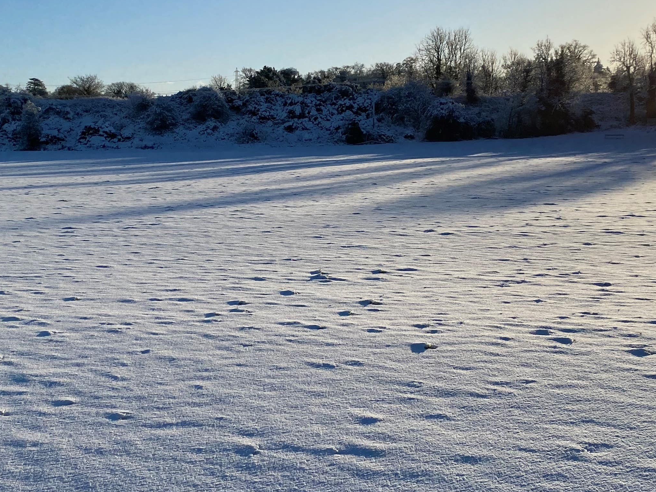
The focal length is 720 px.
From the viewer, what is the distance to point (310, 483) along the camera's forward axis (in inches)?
109

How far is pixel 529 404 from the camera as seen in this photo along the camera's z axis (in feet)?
11.4

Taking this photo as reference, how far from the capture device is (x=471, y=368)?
402cm

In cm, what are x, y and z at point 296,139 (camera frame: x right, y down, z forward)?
(-173, -576, 3911)

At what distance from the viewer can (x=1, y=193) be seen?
50.6 ft

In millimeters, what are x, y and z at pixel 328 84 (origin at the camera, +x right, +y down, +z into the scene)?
(36, -10133, 45447)

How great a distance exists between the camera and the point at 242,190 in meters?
15.8

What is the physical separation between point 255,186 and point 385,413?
1350 cm

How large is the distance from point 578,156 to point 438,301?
71.0ft

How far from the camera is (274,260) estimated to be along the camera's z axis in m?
7.66

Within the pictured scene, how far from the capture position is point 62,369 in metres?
4.12

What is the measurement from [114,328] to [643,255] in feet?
18.9

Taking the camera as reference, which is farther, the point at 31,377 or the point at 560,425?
the point at 31,377

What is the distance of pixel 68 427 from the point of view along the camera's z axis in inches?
131

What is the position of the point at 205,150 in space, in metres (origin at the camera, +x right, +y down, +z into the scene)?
(-5.75, -4.46, 33.97)

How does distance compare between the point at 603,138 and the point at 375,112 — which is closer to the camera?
the point at 603,138

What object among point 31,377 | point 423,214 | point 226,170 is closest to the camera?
point 31,377

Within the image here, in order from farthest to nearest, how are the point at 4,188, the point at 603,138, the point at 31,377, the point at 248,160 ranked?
the point at 603,138 > the point at 248,160 > the point at 4,188 > the point at 31,377

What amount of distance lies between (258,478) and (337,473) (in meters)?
0.31

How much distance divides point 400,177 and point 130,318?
1387cm

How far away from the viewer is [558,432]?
10.4 feet

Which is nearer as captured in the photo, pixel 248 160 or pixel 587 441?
pixel 587 441

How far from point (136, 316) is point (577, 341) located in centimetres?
306
